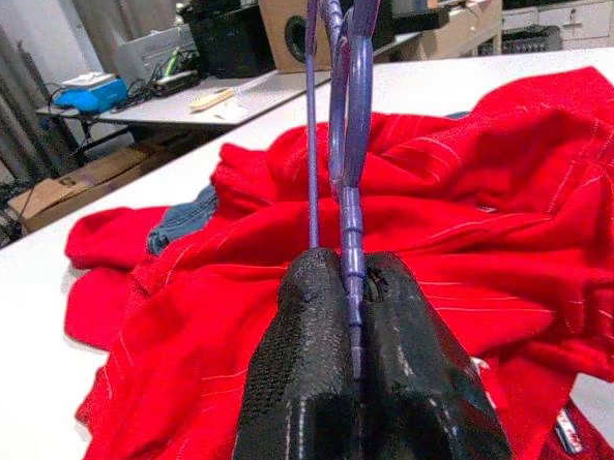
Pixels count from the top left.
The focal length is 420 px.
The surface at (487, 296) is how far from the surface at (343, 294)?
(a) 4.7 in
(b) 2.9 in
a
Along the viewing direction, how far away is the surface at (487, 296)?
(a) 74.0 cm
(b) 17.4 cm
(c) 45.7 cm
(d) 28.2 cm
b
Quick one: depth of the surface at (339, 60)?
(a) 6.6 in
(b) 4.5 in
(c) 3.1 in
b
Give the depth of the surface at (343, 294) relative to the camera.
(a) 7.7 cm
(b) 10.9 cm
a
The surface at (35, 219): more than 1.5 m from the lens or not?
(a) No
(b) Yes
a
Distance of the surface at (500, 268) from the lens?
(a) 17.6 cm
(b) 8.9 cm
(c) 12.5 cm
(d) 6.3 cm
a
